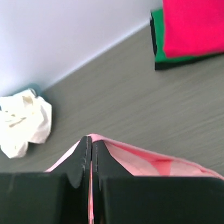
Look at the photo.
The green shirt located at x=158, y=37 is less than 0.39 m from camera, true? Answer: No
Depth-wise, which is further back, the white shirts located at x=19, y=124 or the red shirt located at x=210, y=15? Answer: The white shirts lies farther out.
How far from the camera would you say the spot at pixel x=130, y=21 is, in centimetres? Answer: 74.8 cm, roughly.
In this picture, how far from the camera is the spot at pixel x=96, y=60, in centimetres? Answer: Depth: 83.7 cm.
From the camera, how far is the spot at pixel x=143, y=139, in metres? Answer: It's 0.614 m away.
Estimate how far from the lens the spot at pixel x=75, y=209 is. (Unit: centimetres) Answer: I'd estimate 5.4 cm.
